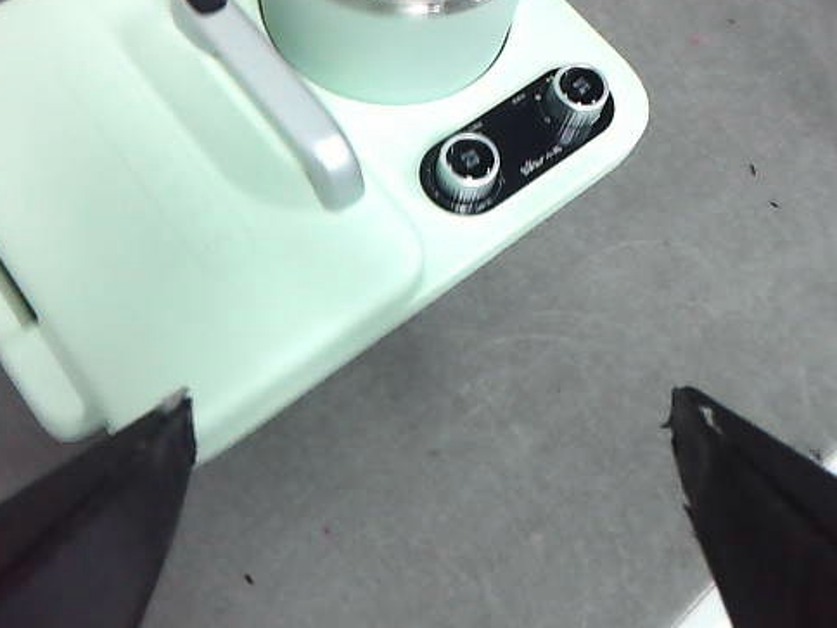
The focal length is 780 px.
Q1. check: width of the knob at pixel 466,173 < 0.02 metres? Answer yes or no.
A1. no

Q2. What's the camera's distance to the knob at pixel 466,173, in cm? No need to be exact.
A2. 42 centimetres

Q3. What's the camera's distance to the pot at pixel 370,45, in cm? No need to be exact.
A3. 40 centimetres

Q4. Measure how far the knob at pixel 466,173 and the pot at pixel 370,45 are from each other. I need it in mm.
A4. 83 millimetres

